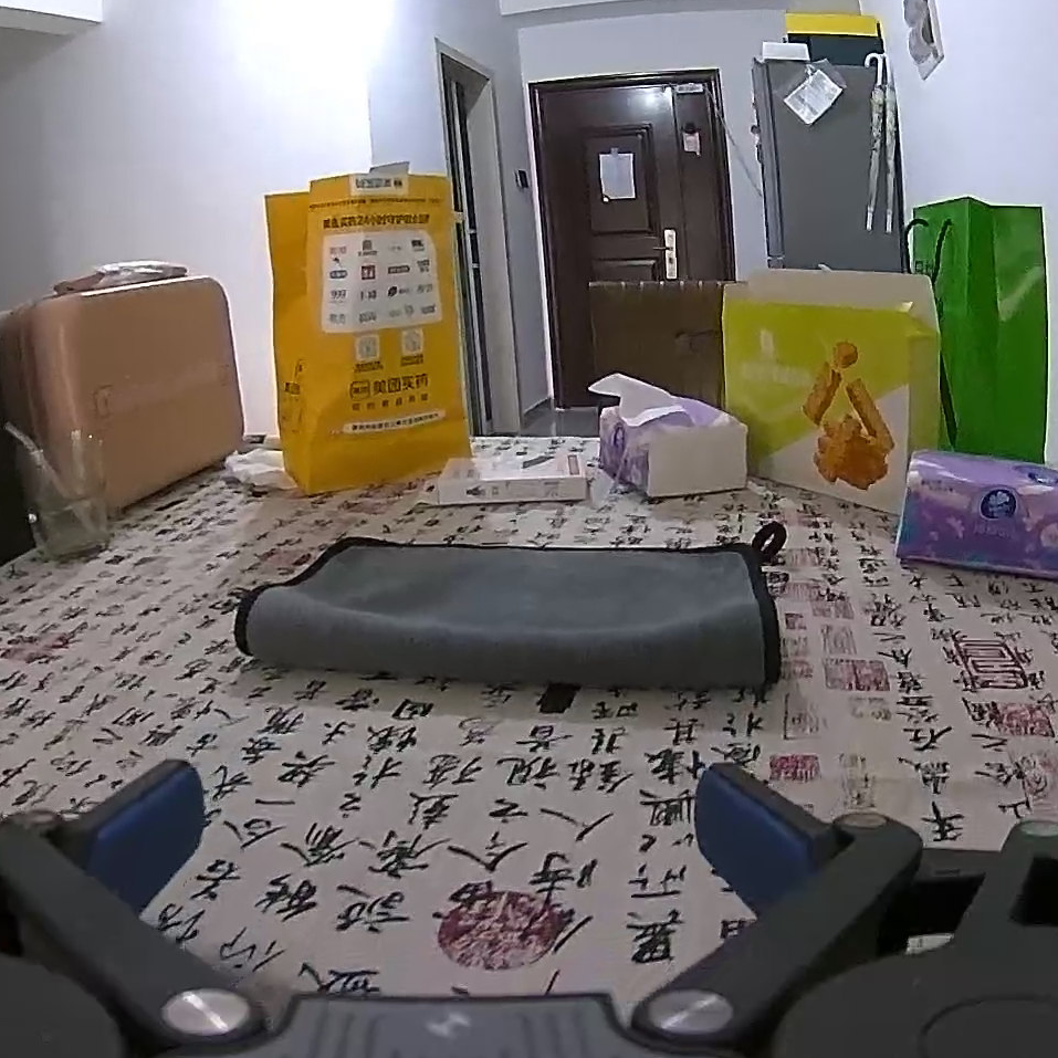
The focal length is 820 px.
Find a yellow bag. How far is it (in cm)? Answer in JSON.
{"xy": [367, 336], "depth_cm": 75.2}
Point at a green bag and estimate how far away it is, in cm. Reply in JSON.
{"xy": [981, 251], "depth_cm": 55.5}
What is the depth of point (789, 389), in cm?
67.8
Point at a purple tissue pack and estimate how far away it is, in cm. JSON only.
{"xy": [999, 515], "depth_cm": 46.7}
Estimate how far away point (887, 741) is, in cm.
33.3
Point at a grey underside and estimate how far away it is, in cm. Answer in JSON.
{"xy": [483, 616], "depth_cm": 46.3}
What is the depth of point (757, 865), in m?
0.108
